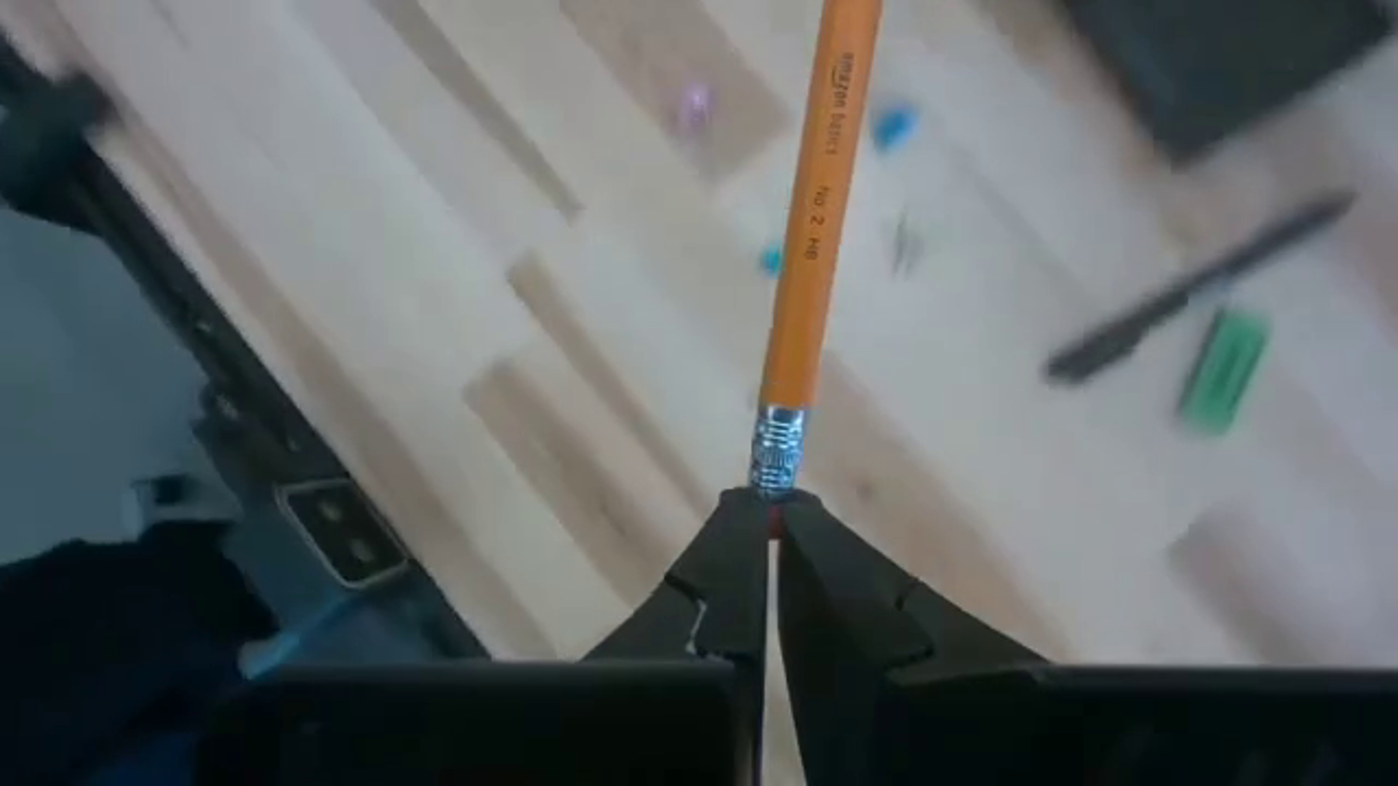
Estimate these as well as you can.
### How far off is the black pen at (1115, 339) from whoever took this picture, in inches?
Approx. 11.0 inches.

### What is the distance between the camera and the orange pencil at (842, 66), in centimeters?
Approx. 9.1 centimeters.

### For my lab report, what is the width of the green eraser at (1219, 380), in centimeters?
Approx. 2.0 centimeters.

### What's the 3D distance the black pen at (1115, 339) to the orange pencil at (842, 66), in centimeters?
Approx. 23.8 centimeters.

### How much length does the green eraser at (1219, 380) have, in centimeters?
Approx. 5.1 centimeters.

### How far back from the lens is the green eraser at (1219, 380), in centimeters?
Approx. 27.7 centimeters.

